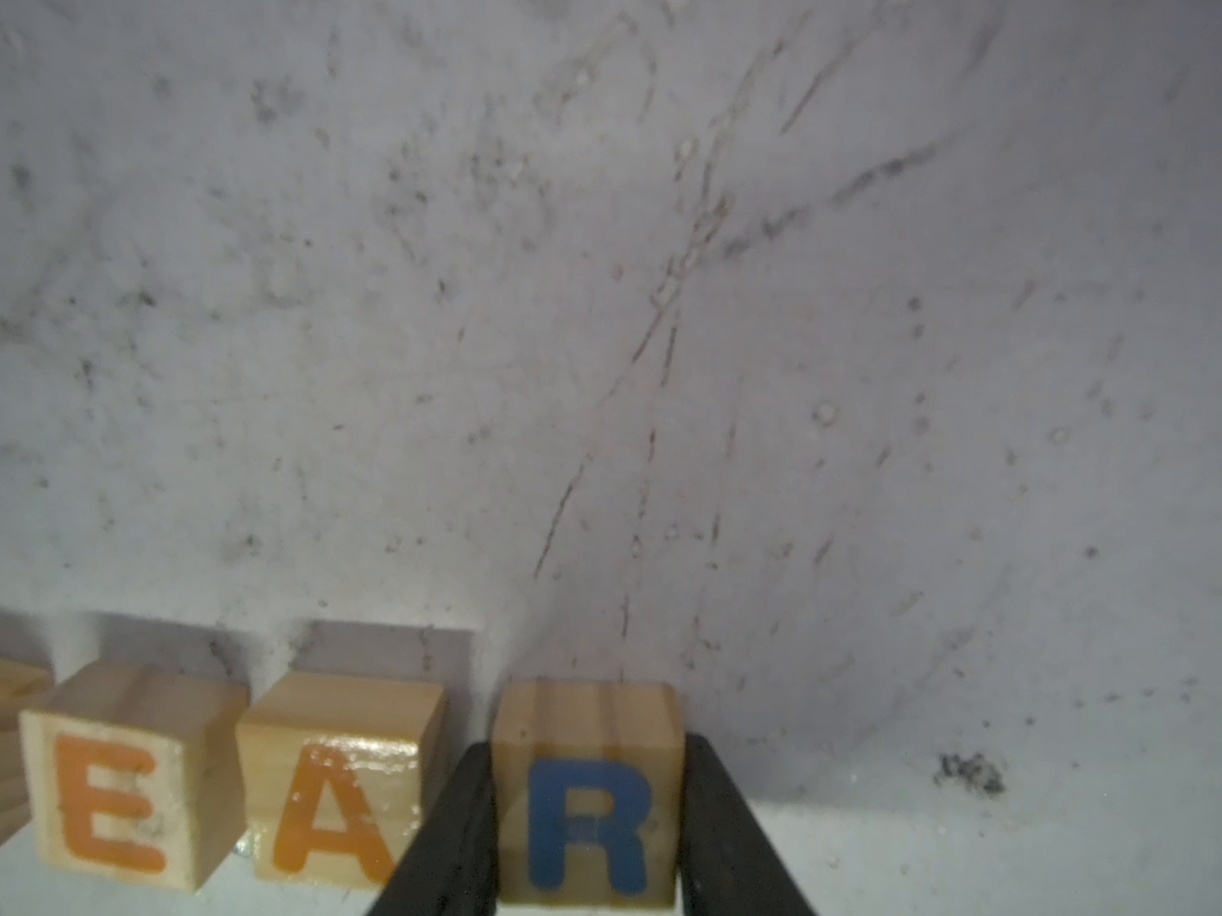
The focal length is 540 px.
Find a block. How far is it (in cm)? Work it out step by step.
Pixel: (584, 742)
Endpoints: (496, 791), (680, 795)
Span in pixels = sqrt((680 - 496)**2 + (795 - 791)**2) = 184 px
True span ~ 2.9 cm
Distance from the camera = focal length * true span / span in pixels = 540 * 2.9 / 184 = 8.5 cm
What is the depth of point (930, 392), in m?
0.08
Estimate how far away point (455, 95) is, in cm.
7.6
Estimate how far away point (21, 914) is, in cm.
11.7
